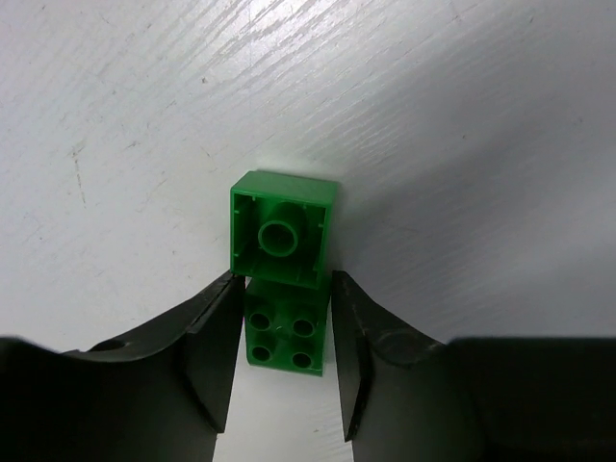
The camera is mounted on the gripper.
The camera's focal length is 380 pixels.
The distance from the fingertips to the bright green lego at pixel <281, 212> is 3.7cm.
